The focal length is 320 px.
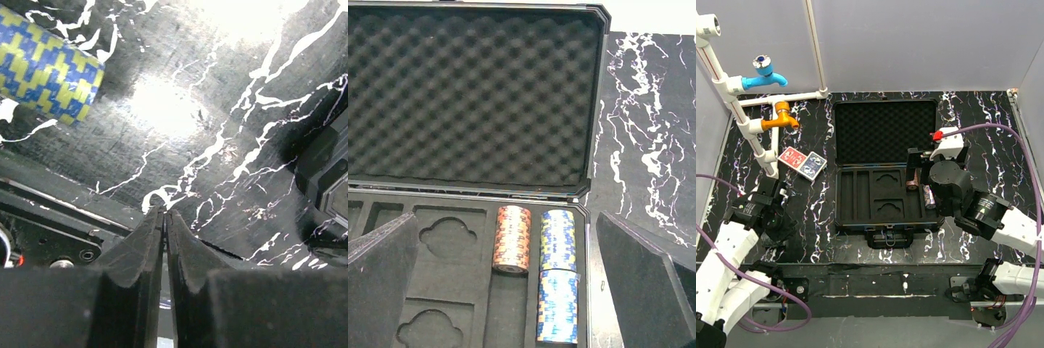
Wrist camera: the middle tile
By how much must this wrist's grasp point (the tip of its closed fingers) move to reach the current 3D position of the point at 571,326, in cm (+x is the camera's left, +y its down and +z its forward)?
(-5.3, 12.5, 15.1)

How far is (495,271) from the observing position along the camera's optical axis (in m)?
0.358

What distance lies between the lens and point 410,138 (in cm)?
38.8

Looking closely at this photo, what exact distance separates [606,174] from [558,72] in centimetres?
17.4

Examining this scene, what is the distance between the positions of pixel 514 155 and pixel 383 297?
11.45 inches

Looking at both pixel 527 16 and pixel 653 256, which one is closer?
pixel 653 256

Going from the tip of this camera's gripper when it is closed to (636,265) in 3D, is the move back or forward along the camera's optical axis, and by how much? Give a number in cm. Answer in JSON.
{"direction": "back", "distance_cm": 4.4}

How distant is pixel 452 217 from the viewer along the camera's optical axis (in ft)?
1.260

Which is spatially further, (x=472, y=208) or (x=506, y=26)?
(x=472, y=208)

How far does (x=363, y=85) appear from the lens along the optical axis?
37.1 centimetres

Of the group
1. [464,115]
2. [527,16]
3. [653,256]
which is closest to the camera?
[653,256]

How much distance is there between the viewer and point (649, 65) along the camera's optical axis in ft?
1.842

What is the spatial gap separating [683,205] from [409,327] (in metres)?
0.376

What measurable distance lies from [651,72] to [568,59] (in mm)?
274

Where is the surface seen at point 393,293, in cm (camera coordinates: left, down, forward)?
(4.8, 4.4, 11.4)

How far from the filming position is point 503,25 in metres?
0.334

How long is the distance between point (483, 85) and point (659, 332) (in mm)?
320

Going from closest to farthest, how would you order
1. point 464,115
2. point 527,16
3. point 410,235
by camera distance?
1. point 410,235
2. point 527,16
3. point 464,115

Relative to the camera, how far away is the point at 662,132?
0.490m

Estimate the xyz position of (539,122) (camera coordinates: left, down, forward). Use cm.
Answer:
(-2.1, -6.0, 37.4)

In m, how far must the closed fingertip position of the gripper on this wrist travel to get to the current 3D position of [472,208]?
0.234

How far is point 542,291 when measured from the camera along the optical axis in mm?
322

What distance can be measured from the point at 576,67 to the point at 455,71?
136 millimetres

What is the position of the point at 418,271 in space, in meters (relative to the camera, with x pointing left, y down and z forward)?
(0.113, 0.106, 0.337)

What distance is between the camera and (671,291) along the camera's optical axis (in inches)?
3.22

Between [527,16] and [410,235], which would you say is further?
[527,16]

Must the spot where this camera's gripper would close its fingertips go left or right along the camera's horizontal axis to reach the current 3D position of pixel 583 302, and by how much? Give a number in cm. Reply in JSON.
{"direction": "right", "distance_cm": 6.9}
